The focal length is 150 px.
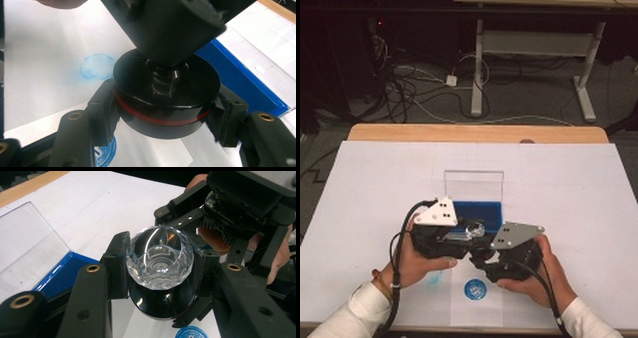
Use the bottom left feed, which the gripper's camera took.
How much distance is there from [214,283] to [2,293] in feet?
0.853

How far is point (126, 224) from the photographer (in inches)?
12.45

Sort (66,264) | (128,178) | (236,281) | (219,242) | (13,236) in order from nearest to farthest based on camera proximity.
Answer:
(236,281) → (219,242) → (13,236) → (66,264) → (128,178)

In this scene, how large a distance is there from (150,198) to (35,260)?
28.7 cm

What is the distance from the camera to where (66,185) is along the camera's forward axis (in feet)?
1.326

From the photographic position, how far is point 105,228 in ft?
0.991

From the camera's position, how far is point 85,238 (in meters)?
0.280

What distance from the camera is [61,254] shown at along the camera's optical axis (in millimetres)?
250

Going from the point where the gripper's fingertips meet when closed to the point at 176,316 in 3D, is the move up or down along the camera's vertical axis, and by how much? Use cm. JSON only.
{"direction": "down", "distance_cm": 4.3}

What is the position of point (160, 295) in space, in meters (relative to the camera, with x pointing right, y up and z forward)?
(0.008, -0.026, 0.095)

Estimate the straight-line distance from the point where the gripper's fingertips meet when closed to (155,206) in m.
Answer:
0.287

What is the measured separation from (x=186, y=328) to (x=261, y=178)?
175 millimetres

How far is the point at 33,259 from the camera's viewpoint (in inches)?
9.42

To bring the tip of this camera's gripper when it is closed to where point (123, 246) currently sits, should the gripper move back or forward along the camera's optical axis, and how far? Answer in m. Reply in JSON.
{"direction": "back", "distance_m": 0.017}

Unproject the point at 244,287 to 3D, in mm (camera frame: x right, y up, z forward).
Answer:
(40, -14, 63)

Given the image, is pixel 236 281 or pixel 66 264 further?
pixel 66 264

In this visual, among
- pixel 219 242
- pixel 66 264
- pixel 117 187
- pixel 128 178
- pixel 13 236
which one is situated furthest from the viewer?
pixel 128 178

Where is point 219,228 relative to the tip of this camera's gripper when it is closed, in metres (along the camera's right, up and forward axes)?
(0.060, 0.020, 0.031)

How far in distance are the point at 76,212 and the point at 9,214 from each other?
0.169 m

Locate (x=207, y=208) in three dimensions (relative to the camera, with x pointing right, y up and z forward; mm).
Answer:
(52, 40, 132)

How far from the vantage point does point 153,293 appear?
0.315 feet

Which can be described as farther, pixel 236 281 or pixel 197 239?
pixel 197 239

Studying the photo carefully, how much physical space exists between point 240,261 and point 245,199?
50 mm

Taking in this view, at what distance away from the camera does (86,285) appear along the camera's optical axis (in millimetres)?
66

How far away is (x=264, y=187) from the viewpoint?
84 millimetres

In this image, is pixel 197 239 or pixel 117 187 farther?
pixel 117 187

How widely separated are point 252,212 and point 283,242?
0.055 metres
